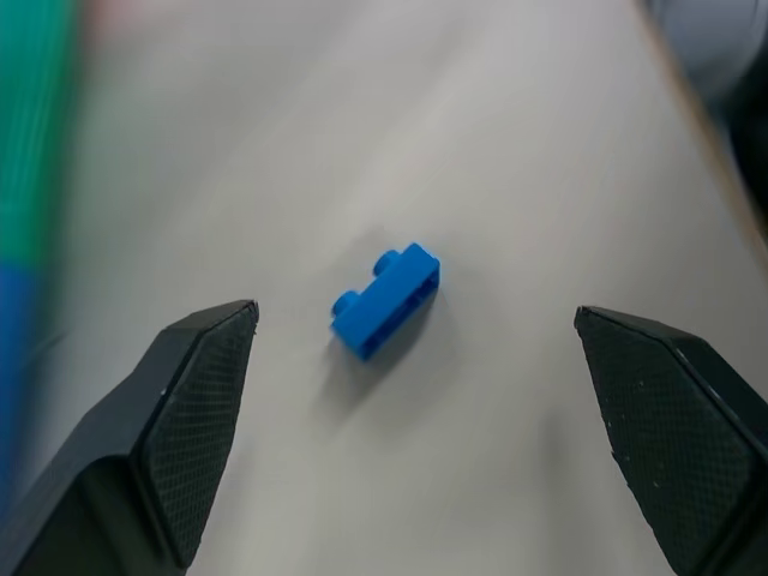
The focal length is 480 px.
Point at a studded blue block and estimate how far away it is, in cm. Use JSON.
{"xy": [385, 300], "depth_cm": 12.8}
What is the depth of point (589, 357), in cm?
9.7
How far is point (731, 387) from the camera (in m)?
0.06
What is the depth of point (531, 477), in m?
0.11
